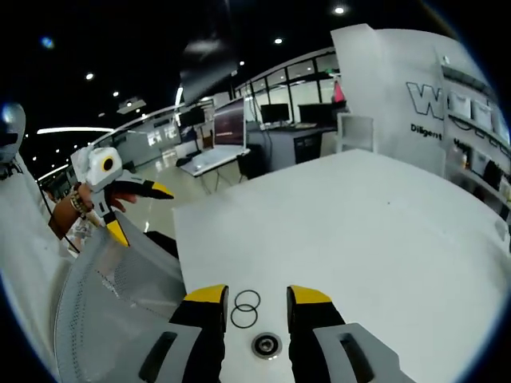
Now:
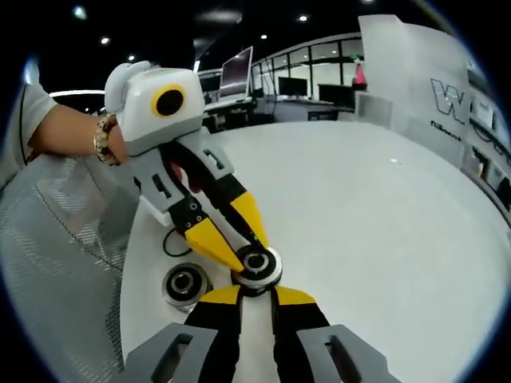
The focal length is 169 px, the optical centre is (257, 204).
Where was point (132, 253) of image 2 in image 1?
hidden
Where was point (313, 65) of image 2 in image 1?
[291, 85]
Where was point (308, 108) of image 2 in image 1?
[293, 135]
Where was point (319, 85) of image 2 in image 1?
[299, 106]
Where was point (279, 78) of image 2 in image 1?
[261, 106]
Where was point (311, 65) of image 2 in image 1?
[289, 85]
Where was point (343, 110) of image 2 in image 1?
[326, 130]
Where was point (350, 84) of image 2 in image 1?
[329, 102]
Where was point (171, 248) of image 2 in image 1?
[239, 321]
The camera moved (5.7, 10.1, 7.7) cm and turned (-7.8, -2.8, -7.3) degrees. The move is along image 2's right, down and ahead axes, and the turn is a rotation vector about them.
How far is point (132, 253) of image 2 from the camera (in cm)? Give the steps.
Match in image 1: hidden, so can't triangulate
Depth ≈ 15.8 cm
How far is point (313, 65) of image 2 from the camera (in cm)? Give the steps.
Match in image 1: (291, 85)
Lens distortion: too large to triangulate
Depth ≈ 286.1 cm
